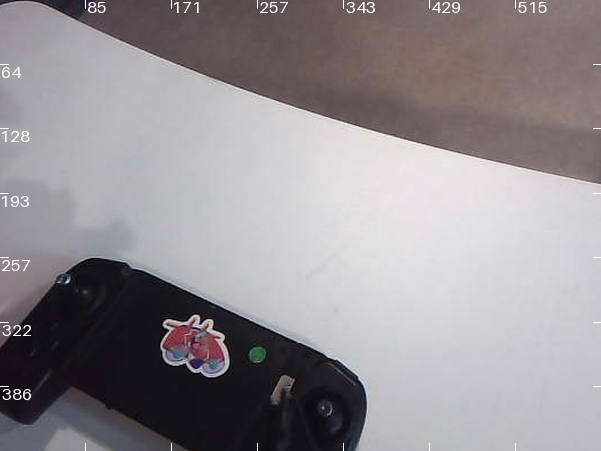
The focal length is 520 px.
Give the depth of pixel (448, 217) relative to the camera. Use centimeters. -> 35.8 centimetres, roughly.
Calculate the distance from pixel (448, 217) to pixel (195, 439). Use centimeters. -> That's roughly 21.4 centimetres.
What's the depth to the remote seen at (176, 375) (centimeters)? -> Roughly 30.4 centimetres.
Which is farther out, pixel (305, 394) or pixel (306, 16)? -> It's pixel (306, 16).
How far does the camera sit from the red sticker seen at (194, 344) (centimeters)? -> 31.2 centimetres from the camera.
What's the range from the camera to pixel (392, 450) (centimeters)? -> 30.1 centimetres, roughly.
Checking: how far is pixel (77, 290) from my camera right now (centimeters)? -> 32.4 centimetres from the camera.
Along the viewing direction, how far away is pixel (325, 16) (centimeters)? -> Around 129.4 centimetres.
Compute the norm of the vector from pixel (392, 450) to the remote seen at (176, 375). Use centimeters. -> 13.2 centimetres
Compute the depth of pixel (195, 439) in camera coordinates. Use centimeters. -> Approximately 28.6 centimetres.
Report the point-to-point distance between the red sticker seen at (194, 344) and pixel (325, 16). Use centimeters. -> I get 115.6 centimetres.
